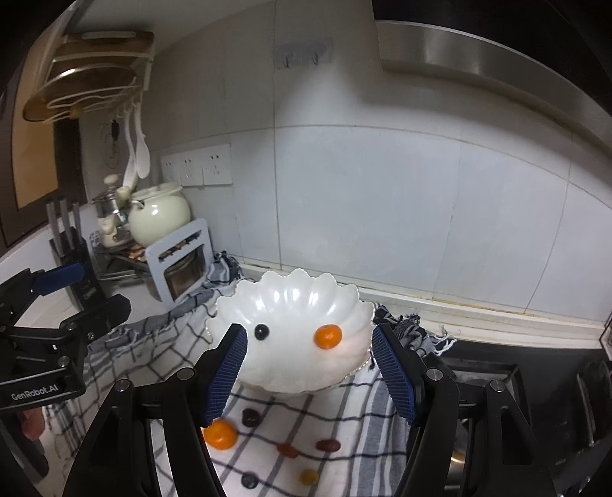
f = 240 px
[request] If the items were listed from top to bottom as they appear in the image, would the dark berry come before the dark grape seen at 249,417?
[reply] yes
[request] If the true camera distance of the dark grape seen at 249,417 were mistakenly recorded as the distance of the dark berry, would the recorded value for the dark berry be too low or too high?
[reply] too low
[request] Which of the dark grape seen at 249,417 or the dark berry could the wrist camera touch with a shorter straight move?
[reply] the dark grape
